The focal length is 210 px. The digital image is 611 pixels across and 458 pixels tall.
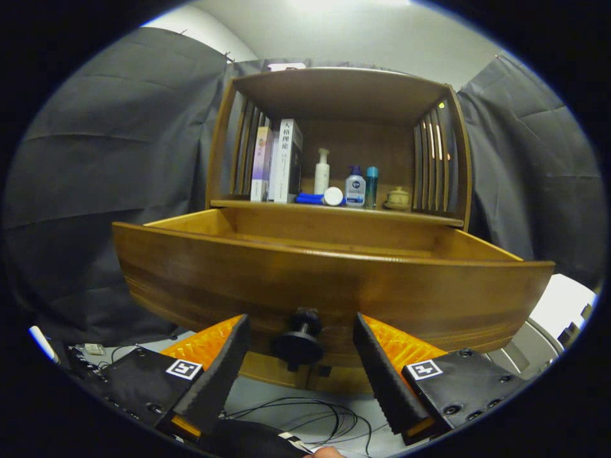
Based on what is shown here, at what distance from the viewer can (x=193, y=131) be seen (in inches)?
34.02

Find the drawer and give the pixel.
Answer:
(334, 286)

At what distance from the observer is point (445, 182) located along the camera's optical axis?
407mm

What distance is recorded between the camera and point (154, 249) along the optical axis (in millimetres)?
168

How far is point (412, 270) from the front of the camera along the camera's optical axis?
128mm

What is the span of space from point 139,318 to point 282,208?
3.407 feet

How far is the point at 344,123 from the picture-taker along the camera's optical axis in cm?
66.6

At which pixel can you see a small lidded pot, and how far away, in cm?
(397, 198), 57.9 cm

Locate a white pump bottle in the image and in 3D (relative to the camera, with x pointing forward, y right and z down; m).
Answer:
[323,172], at (0.600, 0.052, -0.195)

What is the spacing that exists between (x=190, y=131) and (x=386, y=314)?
1177 mm

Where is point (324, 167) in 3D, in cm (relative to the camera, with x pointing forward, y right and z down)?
(59.9, 5.8, -21.1)

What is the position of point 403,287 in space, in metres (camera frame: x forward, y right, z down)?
(0.132, 0.071, 0.048)

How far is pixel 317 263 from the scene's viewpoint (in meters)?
0.138

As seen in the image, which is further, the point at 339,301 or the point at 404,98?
the point at 404,98

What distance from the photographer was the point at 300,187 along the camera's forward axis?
70.2 cm

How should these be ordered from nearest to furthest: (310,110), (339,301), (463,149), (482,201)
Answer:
(339,301), (463,149), (310,110), (482,201)

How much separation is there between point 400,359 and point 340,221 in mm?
359

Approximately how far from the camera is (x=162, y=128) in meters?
0.717

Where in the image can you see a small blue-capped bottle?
[356,188]

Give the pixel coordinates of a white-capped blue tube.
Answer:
(319, 198)

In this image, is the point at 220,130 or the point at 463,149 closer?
the point at 463,149

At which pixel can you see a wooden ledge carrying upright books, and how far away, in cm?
(279,161), 51.6 cm

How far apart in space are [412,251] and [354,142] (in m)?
0.488
